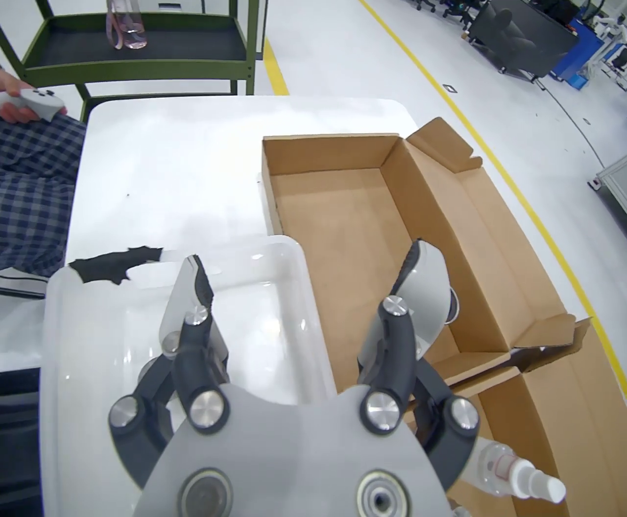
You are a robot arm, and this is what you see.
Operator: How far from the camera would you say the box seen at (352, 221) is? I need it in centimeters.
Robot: 35.2 cm
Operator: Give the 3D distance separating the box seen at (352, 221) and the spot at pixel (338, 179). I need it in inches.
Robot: 3.1 in
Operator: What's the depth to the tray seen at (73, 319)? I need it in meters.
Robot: 0.192 m
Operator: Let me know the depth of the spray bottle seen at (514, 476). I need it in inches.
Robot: 5.6 in
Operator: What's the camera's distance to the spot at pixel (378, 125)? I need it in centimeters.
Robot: 46.4 cm
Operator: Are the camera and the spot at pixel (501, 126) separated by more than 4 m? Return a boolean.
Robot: false
